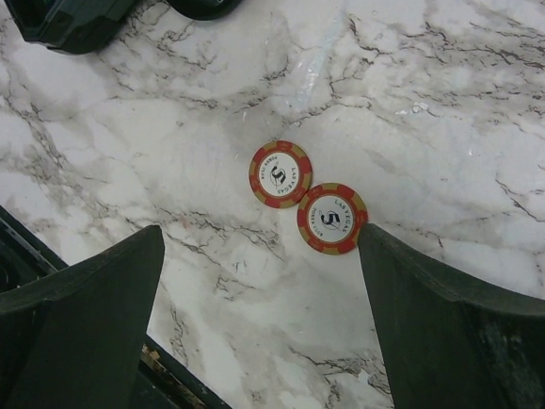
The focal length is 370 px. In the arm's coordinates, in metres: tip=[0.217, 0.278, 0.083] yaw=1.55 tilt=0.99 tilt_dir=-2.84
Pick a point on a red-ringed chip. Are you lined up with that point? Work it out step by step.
Red-ringed chip: pixel (332, 211)
Spot straight below the gripper: (316, 224)
Error right in the image: about 0.010 m
Error up in the image: about 0.007 m
Image right, in the arm's axes = (cos(yaw), sin(yaw)) = (cos(1.55), sin(1.55)) = (0.021, 1.000)
Image up, in the arm's axes = (-sin(yaw), cos(yaw)) = (-1.000, 0.021)
Move = error right * image right + error up * image up = 0.010 * (0.021, 1.000) + 0.007 * (-1.000, 0.021) = (-0.007, 0.010) m
New position = tip + move = (0.217, 0.278) + (-0.007, 0.010) = (0.210, 0.288) m
Length of the move = sqrt((-0.007)^2 + 0.010^2) = 0.012 m
Lined up (within 0.02 m)? 0.012 < 0.02, so yes
